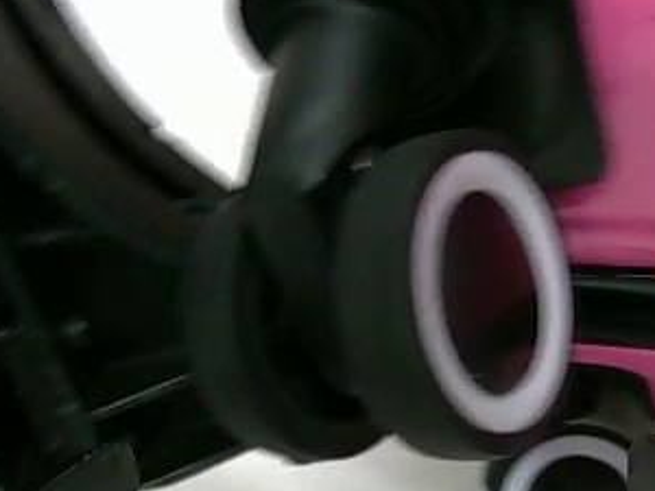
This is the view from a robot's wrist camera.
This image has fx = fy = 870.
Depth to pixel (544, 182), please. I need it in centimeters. 16.7
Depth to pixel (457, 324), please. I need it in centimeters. 12.4
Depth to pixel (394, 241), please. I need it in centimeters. 11.8
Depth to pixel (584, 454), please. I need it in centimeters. 24.8
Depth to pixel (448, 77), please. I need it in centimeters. 15.2
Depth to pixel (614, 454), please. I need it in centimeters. 24.3
